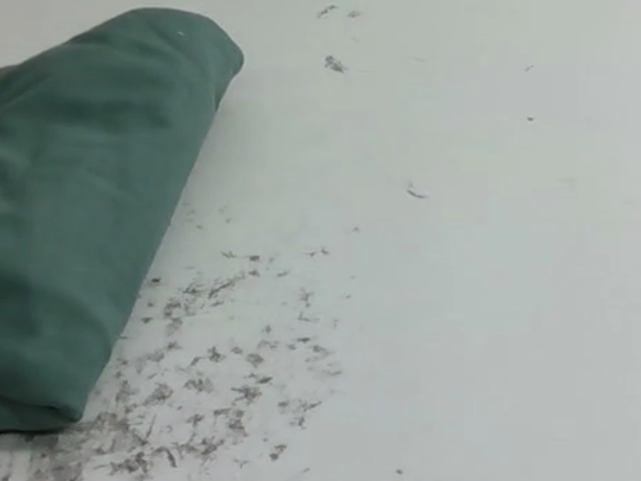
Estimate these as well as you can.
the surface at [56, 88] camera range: 19.3 inches.
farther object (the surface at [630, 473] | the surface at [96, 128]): The surface at [96, 128].
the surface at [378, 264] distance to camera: 17.3 inches.
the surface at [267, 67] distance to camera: 23.6 inches.
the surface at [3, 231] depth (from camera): 15.7 inches.
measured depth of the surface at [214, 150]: 21.0 inches.
